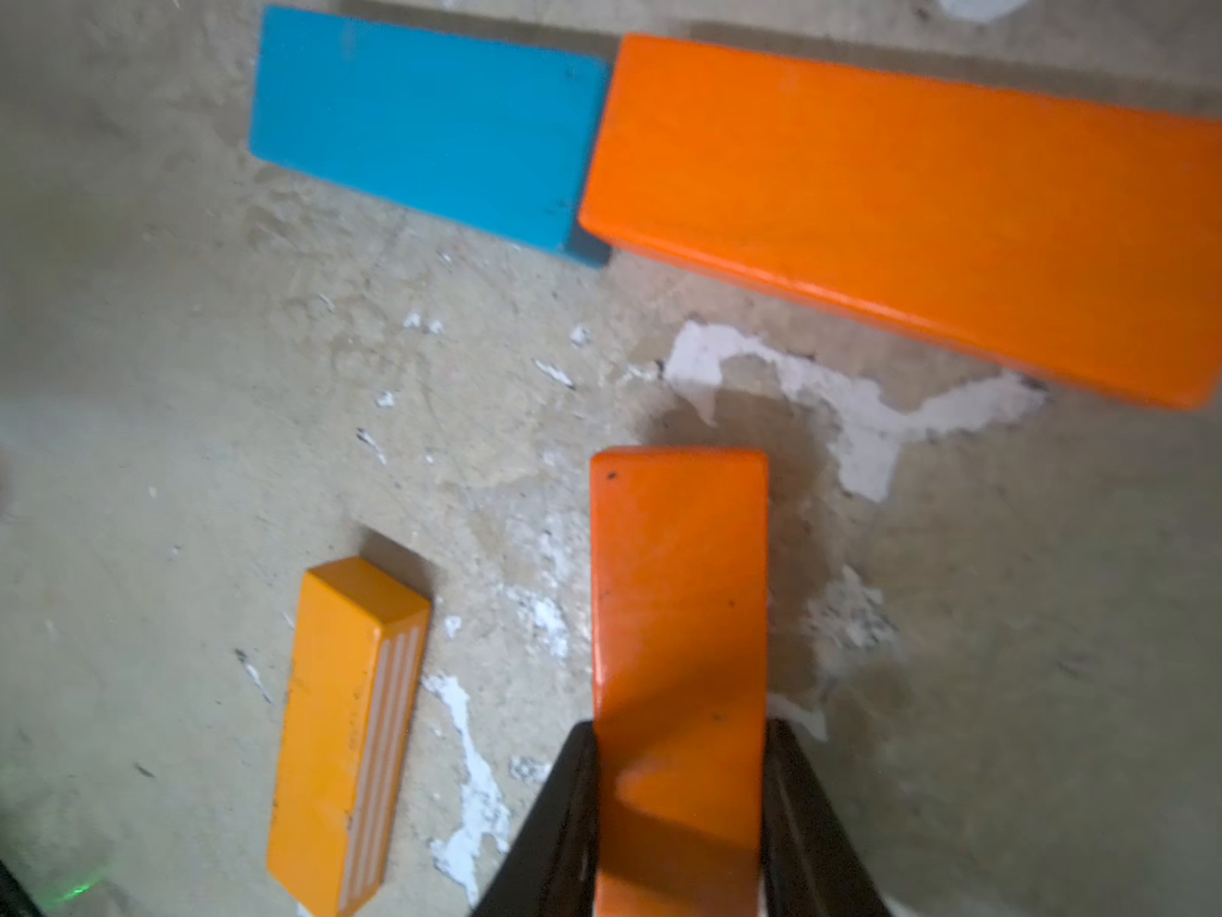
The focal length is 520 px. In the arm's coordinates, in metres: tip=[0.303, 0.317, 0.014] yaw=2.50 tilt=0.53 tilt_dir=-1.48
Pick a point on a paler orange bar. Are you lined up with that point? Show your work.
Paler orange bar: pixel (351, 730)
Going straight down, the gripper lands at: (678, 750)
Error right in the image ≈ -0.080 m
Error up in the image ≈ -0.012 m (measured parallel to the ground, though from here the point appears above the landing spot)
Image right, in the arm's axes = (cos(yaw), sin(yaw)) = (cos(2.50), sin(2.50)) = (-0.801, 0.598)
Image up, in the arm's axes = (-sin(yaw), cos(yaw)) = (-0.598, -0.801)
Move = error right · image right + error up · image up = -0.080 · (-0.801, 0.598) + (-0.012) · (-0.598, -0.801) = (0.071, -0.038) m
New position = tip + move = (0.303, 0.317) + (0.071, -0.038) = (0.374, 0.279) m
Distance to move = √(0.071² + (-0.038)²) = 0.081 m
Lined up (within 0.02 m)? 0.081 ≥ 0.02, so no
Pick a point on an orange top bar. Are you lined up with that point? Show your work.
Orange top bar: pixel (955, 215)
Going straight down, the gripper lands at: (678, 750)
Error right in the image ≈ 0.041 m
Error up in the image ≈ 0.082 m
Image right, in the arm's axes = (cos(yaw), sin(yaw)) = (cos(2.50), sin(2.50)) = (-0.801, 0.598)
Image up, in the arm's axes = (-sin(yaw), cos(yaw)) = (-0.598, -0.801)
Move = error right · image right + error up · image up = 0.041 · (-0.801, 0.598) + 0.082 · (-0.598, -0.801) = (-0.082, -0.041) m
New position = tip + move = (0.303, 0.317) + (-0.082, -0.041) = (0.221, 0.276) m
Distance to move = √((-0.082)² + (-0.041)²) = 0.092 m
Lined up (within 0.02 m)? 0.092 ≥ 0.02, so no
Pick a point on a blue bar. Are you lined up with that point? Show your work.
Blue bar: pixel (429, 127)
Going straight down, the gripper lands at: (678, 750)
Error right in the image ≈ -0.047 m
Error up in the image ≈ 0.107 m
Image right, in the arm's axes = (cos(yaw), sin(yaw)) = (cos(2.50), sin(2.50)) = (-0.801, 0.598)
Image up, in the arm's axes = (-sin(yaw), cos(yaw)) = (-0.598, -0.801)
Move = error right · image right + error up · image up = -0.047 · (-0.801, 0.598) + 0.107 · (-0.598, -0.801) = (-0.026, -0.114) m
New position = tip + move = (0.303, 0.317) + (-0.026, -0.114) = (0.277, 0.203) m
Distance to move = √((-0.026)² + (-0.114)²) = 0.117 m
Lined up (within 0.02 m)? 0.117 ≥ 0.02, so no
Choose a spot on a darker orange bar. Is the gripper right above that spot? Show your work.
Darker orange bar: pixel (680, 587)
Going straight down, the gripper lands at: (678, 750)
Error right in the image ≈ 0.004 m
Error up in the image ≈ 0.032 m
Image right, in the arm's axes = (cos(yaw), sin(yaw)) = (cos(2.50), sin(2.50)) = (-0.801, 0.598)
Image up, in the arm's axes = (-sin(yaw), cos(yaw)) = (-0.598, -0.801)
Move = error right · image right + error up · image up = 0.004 · (-0.801, 0.598) + 0.032 · (-0.598, -0.801) = (-0.022, -0.023) m
New position = tip + move = (0.303, 0.317) + (-0.022, -0.023) = (0.281, 0.294) m
Distance to move = √((-0.022)² + (-0.023)²) = 0.032 m
Lined up (within 0.02 m)? 0.032 ≥ 0.02, so no
